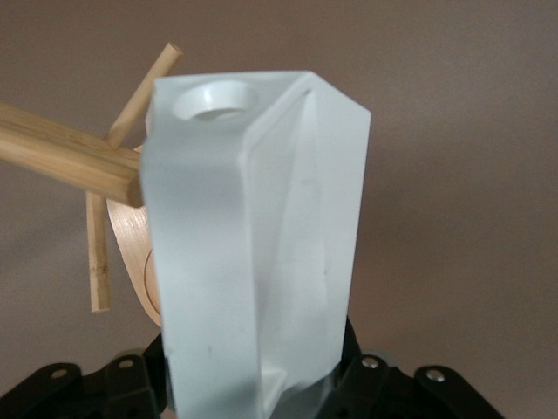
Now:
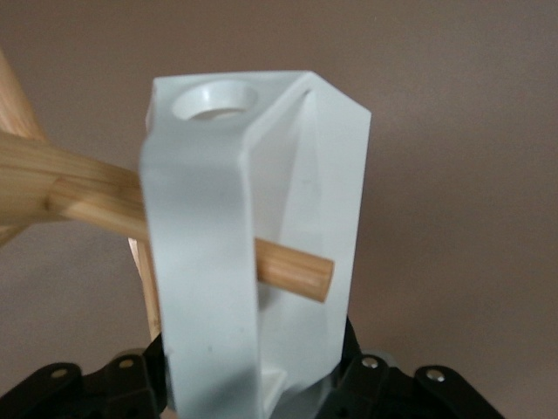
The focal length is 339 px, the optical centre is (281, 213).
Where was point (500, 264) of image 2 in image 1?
[476, 250]
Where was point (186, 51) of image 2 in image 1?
[167, 30]
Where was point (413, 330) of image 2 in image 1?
[383, 310]
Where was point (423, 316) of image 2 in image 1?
[394, 297]
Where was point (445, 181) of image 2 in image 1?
[421, 163]
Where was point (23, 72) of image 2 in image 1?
[15, 47]
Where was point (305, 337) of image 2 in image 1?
moved
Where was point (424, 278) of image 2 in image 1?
[396, 259]
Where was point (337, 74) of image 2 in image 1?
[315, 54]
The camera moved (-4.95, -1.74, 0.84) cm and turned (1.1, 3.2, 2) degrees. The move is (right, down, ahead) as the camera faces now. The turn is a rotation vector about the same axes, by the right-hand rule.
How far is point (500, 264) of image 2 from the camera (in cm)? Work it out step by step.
Match in image 1: (476, 250)
Lens distortion: small
Corrected for the turn = (476, 250) rotated by (-1.1, -3.2, -2) degrees = (453, 249)
Shift in x = 453 - 500 = -47 px
Pixels from centre = 453 - 281 = 172 px
Depth = (focal length * move right - pixels from centre * move ahead) / shift = (339 * (-4.95) - 172 * 0.84) / (-47) = (-1678.05 - 144.48) / (-47) = -1822.53 / (-47) = 38.8 cm
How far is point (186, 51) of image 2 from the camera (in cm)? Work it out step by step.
Match in image 1: (167, 30)
Lens distortion: small
Corrected for the turn = (167, 30) rotated by (-1.1, -3.2, -2) degrees = (140, 39)
Shift in x = 140 - 186 = -46 px
Pixels from centre = 140 - 281 = -141 px
Depth = (focal length * move right - pixels from centre * move ahead) / shift = (339 * (-4.95) - (-141) * 0.84) / (-46) = (-1678.05 - (-118.44)) / (-46) = -1559.61 / (-46) = 33.9 cm
